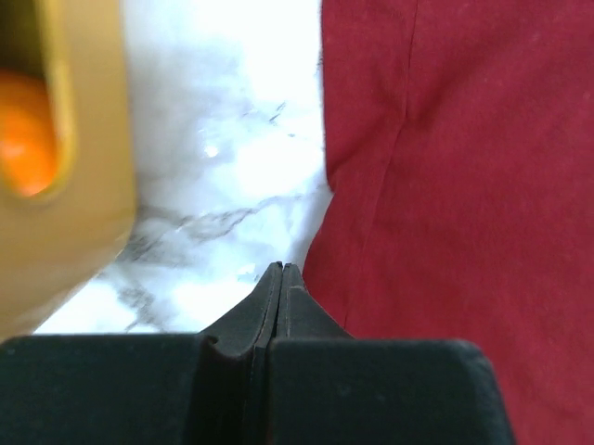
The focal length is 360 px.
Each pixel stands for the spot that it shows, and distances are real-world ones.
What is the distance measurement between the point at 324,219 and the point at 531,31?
108 millimetres

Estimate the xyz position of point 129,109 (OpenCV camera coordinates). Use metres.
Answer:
(-0.071, -0.049, 0.150)

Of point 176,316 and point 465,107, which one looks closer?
point 465,107

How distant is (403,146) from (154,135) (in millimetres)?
107

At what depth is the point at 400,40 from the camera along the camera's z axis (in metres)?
0.140

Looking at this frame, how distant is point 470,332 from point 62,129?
0.183 m

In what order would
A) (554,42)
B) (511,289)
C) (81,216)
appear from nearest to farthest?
(81,216)
(554,42)
(511,289)

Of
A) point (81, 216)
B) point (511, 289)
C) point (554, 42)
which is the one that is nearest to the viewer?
point (81, 216)

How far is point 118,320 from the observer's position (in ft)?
0.602

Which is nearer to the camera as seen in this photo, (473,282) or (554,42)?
(554,42)

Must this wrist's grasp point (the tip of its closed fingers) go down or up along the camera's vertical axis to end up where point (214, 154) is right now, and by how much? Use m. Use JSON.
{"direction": "up", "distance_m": 0.051}

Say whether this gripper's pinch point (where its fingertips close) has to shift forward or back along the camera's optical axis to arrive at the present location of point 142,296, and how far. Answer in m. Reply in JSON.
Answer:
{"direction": "forward", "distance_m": 0.030}

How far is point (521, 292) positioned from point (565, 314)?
0.025m

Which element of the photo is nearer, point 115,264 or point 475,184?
point 475,184

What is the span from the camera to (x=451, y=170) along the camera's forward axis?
0.153m

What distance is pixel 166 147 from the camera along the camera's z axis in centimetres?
16.1

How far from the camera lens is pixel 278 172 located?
161 mm

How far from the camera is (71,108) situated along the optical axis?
0.107 metres

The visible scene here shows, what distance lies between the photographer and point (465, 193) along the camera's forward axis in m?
0.156

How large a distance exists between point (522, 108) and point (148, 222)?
0.553ft

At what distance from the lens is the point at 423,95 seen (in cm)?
14.3

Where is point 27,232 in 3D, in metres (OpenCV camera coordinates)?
(-0.068, 0.001, 0.090)

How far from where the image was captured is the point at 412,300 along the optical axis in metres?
0.170

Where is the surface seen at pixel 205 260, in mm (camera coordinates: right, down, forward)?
(-45, 16, 173)

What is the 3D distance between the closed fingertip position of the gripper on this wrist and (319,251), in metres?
0.025

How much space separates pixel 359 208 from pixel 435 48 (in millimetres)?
69

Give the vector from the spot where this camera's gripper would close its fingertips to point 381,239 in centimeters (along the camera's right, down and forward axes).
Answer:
(4.3, -1.3, 1.5)
